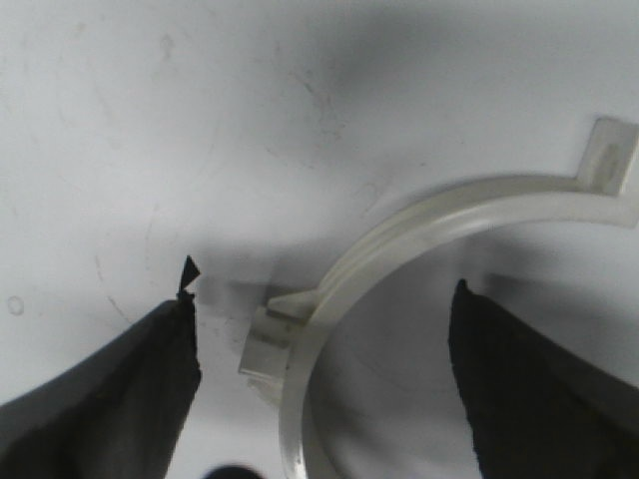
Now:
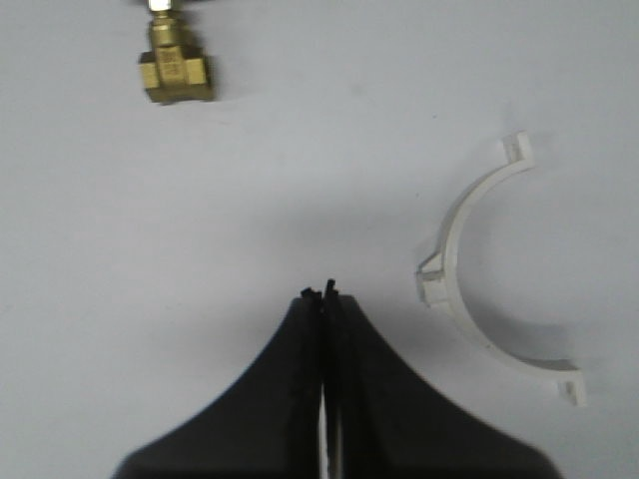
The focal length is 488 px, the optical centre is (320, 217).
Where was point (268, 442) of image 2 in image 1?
on the gripper
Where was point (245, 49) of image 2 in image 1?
out of view
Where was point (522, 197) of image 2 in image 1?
out of view
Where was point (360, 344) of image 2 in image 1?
on the gripper
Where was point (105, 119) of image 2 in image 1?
out of view
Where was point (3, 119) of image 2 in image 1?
out of view
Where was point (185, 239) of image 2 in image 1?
out of view
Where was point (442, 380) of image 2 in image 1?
out of view
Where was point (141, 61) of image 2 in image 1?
out of view
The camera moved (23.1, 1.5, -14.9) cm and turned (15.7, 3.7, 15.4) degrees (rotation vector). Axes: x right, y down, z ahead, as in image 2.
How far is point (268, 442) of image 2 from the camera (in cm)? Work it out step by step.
In image 1: it moves with the camera, so can't triangulate
Depth: about 6.2 cm
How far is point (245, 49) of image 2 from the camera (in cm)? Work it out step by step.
In image 1: out of view, so can't triangulate
Depth: about 28.0 cm
